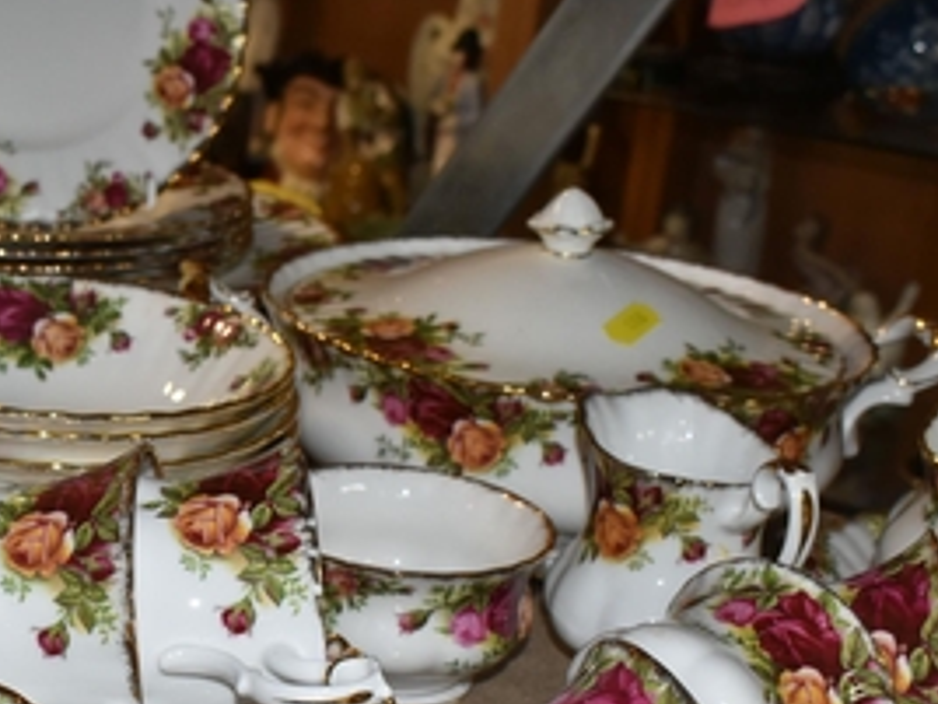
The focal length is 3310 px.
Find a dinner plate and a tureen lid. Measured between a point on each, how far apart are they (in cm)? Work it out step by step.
Dinner plate: at (29, 71), depth ~ 131.8 cm
Tureen lid: at (565, 316), depth ~ 117.3 cm
Gap in the image plane ~ 22.0 cm
Depth gap = 131.8 - 117.3 = 14.5 cm
Distance = sqrt(gap in the image plane**2 + depth gap**2) = sqrt(22.0**2 + 14.5**2) = 26.3 cm
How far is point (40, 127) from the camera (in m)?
1.316
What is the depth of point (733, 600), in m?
0.974
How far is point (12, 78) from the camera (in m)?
1.318
